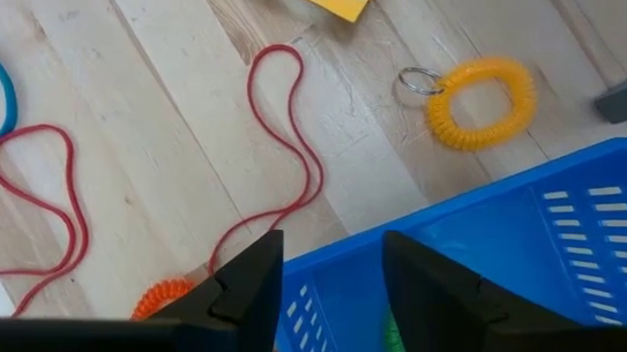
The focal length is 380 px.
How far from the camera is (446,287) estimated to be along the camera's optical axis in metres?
0.070

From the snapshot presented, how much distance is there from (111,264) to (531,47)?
25.4cm

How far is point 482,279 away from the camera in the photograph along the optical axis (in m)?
0.074

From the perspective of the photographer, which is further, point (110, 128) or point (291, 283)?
point (110, 128)

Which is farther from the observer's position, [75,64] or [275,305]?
[75,64]

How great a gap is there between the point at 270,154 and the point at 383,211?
67 millimetres

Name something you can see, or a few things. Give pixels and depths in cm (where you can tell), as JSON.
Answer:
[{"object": "blue basket", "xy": [529, 248], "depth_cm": 19.6}, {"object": "red band", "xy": [289, 147]}, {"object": "yellow coil ring", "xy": [480, 102]}]

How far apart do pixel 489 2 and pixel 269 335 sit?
0.676 ft

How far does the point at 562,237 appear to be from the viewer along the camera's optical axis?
19.1cm

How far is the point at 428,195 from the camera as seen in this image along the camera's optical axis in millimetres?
200

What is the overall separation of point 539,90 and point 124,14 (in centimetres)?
23.0

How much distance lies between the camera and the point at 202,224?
7.84 inches

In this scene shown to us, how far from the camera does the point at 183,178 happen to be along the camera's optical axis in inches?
7.90

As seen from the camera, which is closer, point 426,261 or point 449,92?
point 426,261

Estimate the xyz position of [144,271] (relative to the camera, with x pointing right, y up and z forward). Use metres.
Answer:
(-0.091, -0.052, 0.198)

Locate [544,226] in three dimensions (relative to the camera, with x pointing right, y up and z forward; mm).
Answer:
(119, -26, 196)

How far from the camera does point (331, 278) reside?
195mm

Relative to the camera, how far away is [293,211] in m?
0.199
